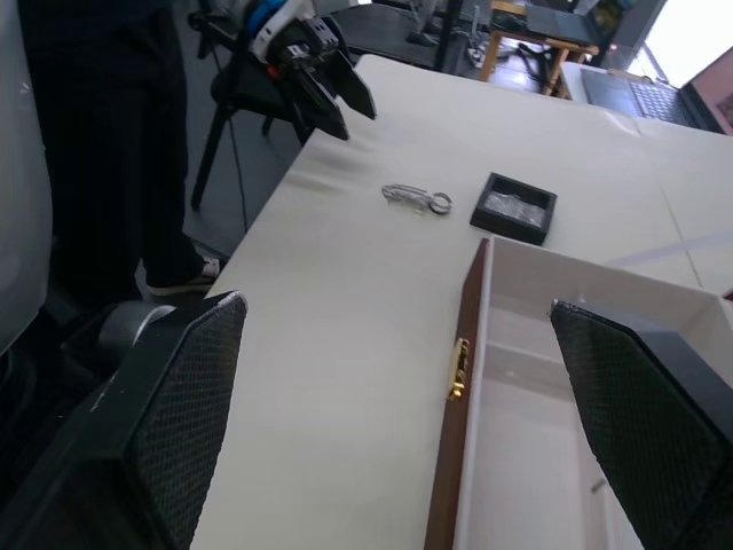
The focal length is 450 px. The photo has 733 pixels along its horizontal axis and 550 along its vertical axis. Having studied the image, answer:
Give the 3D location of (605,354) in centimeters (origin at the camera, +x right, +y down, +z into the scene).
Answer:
(4.4, 1.5, 8.1)

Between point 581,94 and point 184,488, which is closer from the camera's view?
point 184,488

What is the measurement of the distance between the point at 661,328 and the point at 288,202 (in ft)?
1.18

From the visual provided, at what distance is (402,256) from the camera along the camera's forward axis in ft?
1.23

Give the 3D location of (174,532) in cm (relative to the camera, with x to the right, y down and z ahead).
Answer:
(-2.8, 3.8, 6.6)

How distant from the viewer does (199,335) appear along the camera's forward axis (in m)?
0.07

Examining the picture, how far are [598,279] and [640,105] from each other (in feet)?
2.87

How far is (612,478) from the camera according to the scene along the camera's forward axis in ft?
0.26

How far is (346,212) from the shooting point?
0.41m

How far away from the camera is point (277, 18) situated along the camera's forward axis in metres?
0.39

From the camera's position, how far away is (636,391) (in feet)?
0.24

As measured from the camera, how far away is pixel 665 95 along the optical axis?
102.0 cm

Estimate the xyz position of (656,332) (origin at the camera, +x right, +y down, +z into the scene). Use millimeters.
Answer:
(49, 10, 74)

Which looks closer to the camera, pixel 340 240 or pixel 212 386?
pixel 212 386

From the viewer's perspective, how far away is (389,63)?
64.9 centimetres

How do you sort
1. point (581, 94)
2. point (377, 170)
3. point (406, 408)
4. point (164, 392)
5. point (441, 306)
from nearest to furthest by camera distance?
point (164, 392), point (406, 408), point (441, 306), point (377, 170), point (581, 94)

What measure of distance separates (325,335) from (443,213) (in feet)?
0.59

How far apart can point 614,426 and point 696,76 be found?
1.27 meters

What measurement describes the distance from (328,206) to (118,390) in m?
0.35

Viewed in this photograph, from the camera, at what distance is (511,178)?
17.62 inches

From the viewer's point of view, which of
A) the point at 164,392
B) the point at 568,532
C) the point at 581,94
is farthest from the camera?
the point at 581,94

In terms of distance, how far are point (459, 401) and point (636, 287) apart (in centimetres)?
16.6

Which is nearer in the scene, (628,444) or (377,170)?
(628,444)
